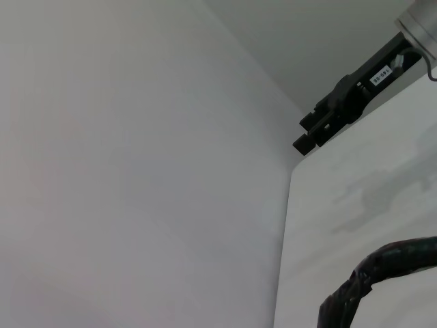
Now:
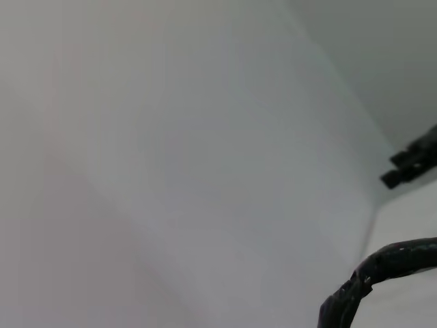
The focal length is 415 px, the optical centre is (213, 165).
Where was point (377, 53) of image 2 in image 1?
[271, 15]
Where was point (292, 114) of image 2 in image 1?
[197, 89]
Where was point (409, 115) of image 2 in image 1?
[309, 75]
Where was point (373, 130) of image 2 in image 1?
[278, 93]
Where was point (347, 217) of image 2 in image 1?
[267, 186]
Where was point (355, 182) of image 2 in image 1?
[269, 148]
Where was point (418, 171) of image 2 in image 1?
[329, 133]
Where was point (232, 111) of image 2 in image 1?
[131, 95]
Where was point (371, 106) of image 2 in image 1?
[272, 70]
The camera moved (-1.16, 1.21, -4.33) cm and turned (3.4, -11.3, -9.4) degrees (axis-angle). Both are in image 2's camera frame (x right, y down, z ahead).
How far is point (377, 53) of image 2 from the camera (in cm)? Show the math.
Same point in image 1: (271, 15)
Lens distortion: small
Without the rotation = (271, 15) rotated by (-3.4, 11.3, 9.4) degrees = (379, 54)
Disparity in x = 379 - 377 = 2 px, too small to triangulate
Depth by eye ≈ 82.9 cm
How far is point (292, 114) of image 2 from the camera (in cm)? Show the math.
Same point in image 1: (197, 89)
Lens distortion: small
Without the rotation = (197, 89) rotated by (-3.4, 11.3, 9.4) degrees = (290, 118)
Disparity in y = 118 - 114 = 4 px, too small to triangulate
Depth by eye ≈ 72.5 cm
